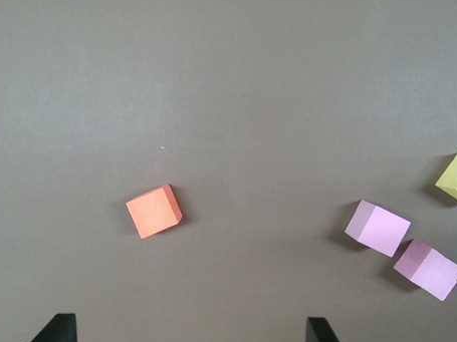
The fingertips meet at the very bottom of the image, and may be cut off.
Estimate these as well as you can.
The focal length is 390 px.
**Question:** How far to the left or right of where the gripper is pointing is the orange cube, in cm? Reply in plain English.
**Answer:** That's 8.6 centimeters left.

**Question:** Distance from the jaw tips to the orange cube along the approach axis, in cm? Reply in plain English.
**Answer:** 42.8 centimeters ahead.

